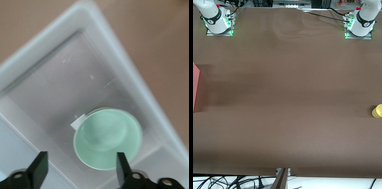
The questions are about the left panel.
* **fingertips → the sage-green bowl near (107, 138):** 6.5 in
